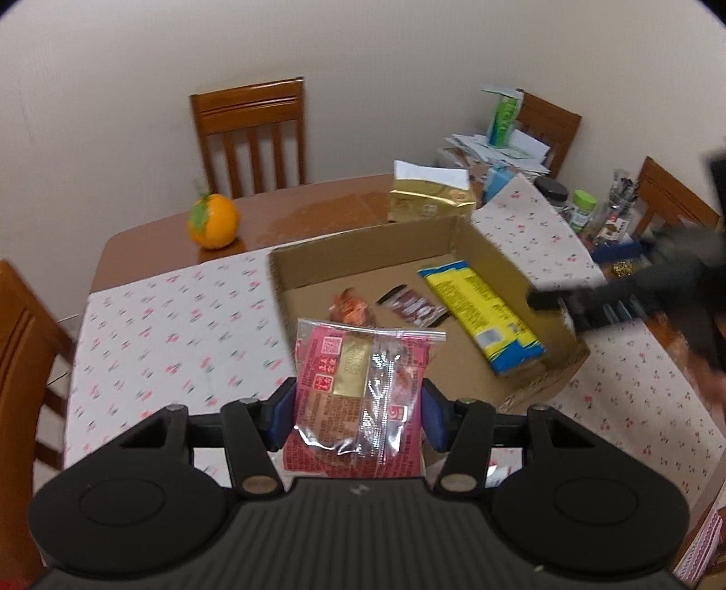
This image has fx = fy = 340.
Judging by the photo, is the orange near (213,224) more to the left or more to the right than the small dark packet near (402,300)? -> left
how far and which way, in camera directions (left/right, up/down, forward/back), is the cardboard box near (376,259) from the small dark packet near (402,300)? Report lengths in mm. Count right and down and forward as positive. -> [-26, -50, 39]
